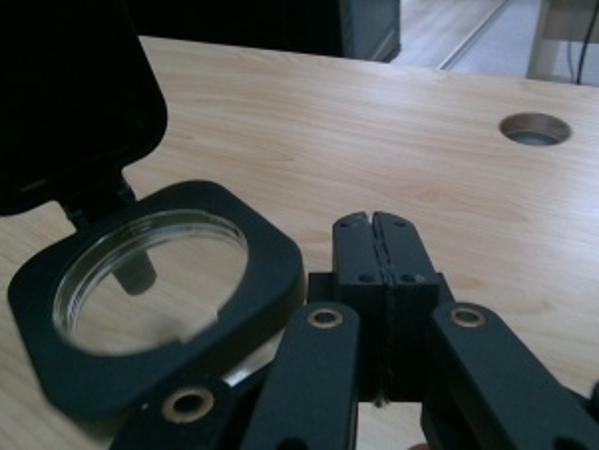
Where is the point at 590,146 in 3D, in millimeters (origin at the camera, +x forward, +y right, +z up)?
(278, 198, 54)

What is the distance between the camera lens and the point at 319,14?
1349 mm

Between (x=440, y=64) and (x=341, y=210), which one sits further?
(x=440, y=64)

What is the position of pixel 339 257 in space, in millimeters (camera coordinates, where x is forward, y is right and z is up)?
(87, 8, -7)

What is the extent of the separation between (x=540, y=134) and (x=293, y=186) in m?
0.183

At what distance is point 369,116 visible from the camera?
34.9 cm

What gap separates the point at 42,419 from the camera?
192mm

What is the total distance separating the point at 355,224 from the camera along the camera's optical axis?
0.334 ft

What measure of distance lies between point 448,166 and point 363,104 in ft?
0.374

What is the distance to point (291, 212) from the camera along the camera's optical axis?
272mm

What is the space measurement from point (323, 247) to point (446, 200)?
0.083 metres

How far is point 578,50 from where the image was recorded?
118.6 centimetres

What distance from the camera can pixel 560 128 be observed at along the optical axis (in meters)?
0.300

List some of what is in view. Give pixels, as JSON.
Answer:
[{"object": "black square collar", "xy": [213, 317]}]

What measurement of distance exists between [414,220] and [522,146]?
10.9 centimetres

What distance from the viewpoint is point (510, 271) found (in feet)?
0.689

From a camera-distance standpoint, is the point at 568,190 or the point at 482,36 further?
the point at 482,36

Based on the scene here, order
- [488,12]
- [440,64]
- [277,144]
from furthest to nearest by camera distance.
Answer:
[488,12], [440,64], [277,144]
